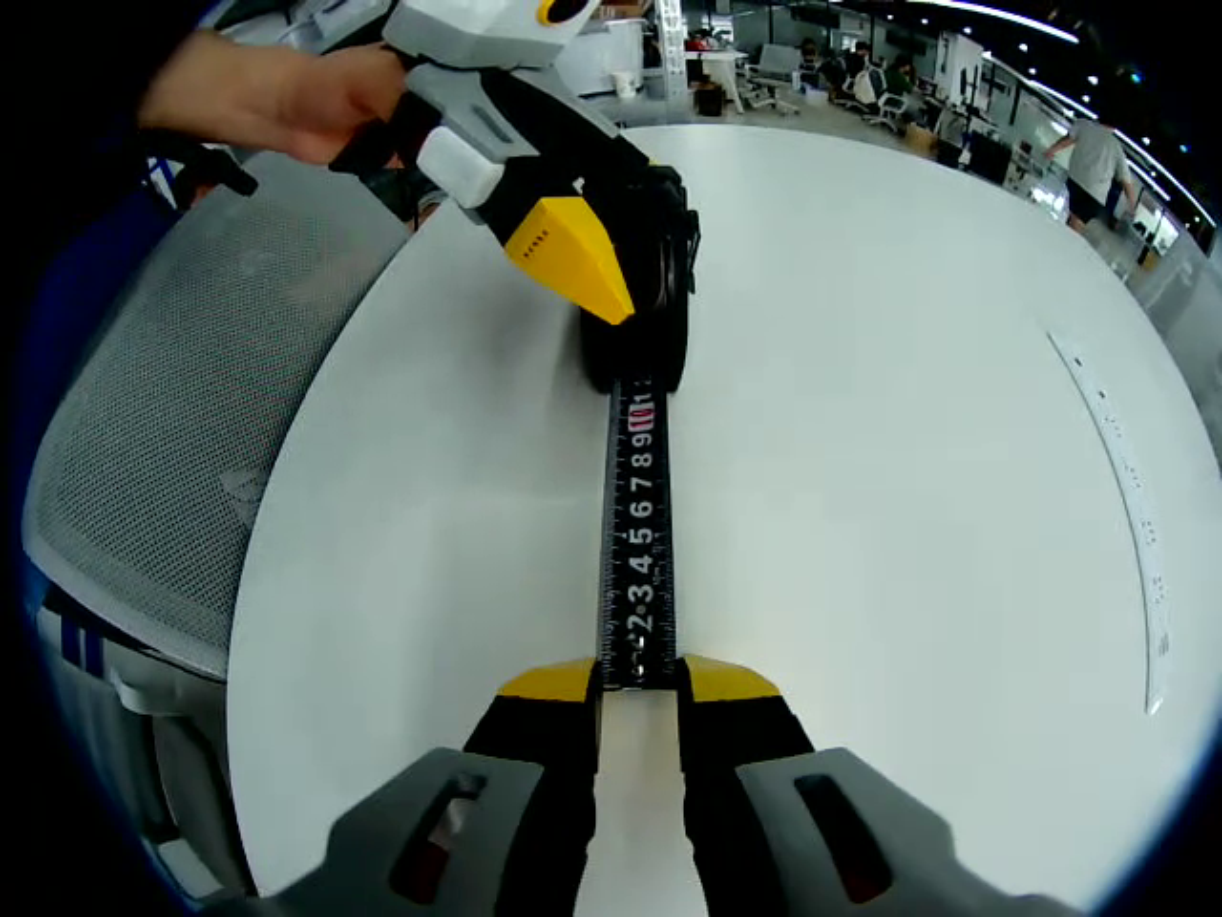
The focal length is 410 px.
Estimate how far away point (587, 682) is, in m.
0.088
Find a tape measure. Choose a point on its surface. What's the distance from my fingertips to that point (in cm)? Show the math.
Where the fingertips would meet: at (637, 653), depth ~ 12.5 cm
Tape measure: at (638, 545), depth ~ 12.6 cm
Forward = object depth - fingertip depth = 12.6 - 12.5 = 0.1 cm
Right of the fingertips ~ 0.0 cm
Down from the fingertips ~ -3.7 cm
Total distance = sqrt(forward**2 + right**2 + down**2) = sqrt(0.1**2 + 0.0**2 + (-3.7)**2) = 3.7 cm
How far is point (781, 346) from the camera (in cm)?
18.5
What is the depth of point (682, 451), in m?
0.164
